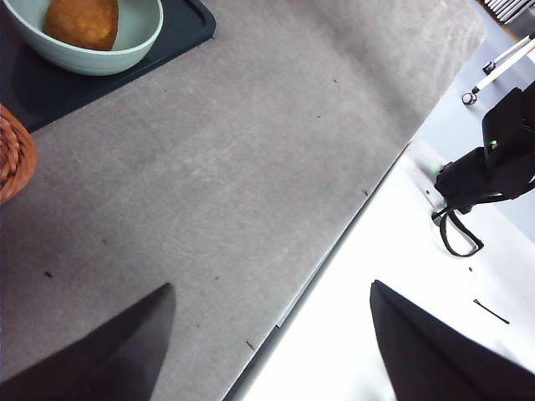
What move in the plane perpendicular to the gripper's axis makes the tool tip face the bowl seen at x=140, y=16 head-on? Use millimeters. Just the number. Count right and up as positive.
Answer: -125, 108
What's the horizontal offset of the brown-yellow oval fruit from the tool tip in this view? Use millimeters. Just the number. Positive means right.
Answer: -158
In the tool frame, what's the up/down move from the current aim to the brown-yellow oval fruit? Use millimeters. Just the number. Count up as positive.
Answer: 98
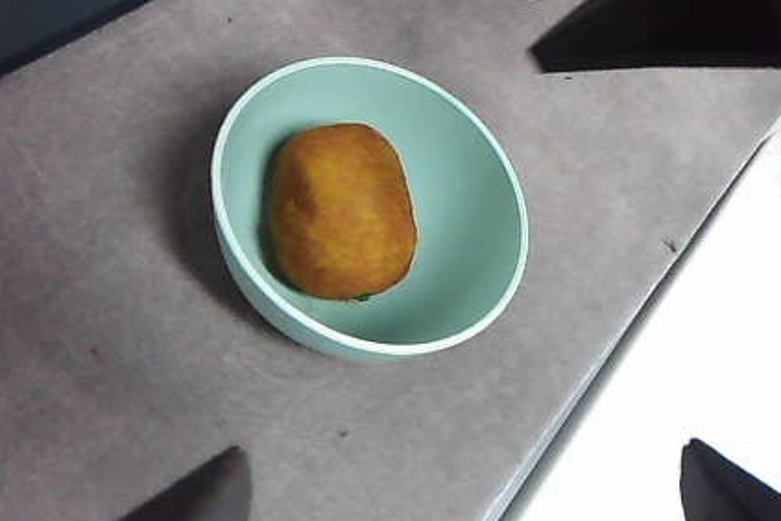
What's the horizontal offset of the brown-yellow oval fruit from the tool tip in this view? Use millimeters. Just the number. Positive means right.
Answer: -48
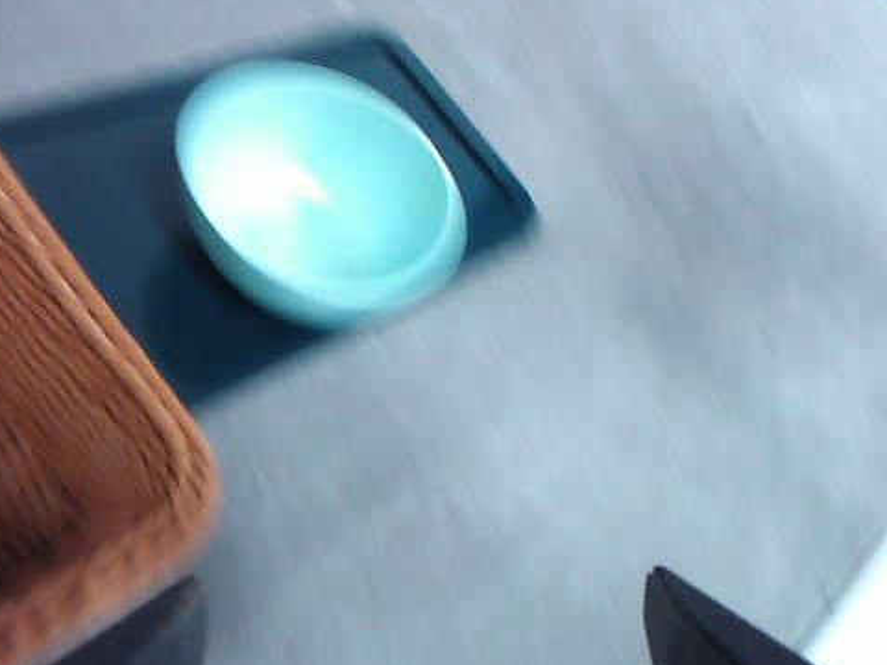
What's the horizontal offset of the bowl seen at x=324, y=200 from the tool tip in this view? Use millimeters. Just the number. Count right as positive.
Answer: -53
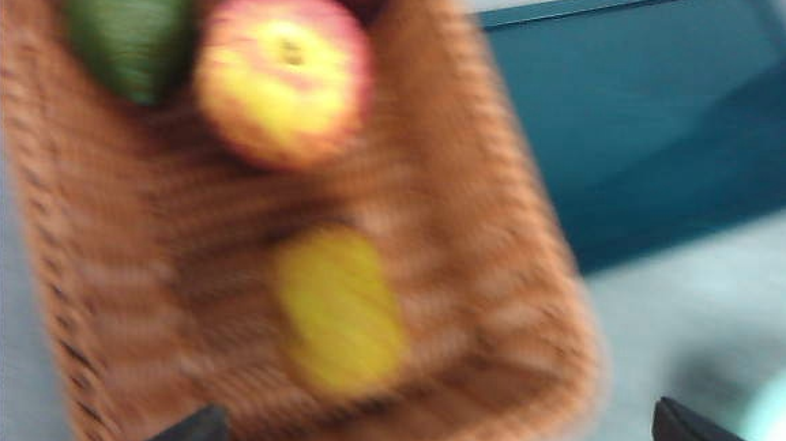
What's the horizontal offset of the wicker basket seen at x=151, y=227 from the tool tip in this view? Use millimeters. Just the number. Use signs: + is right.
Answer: -131
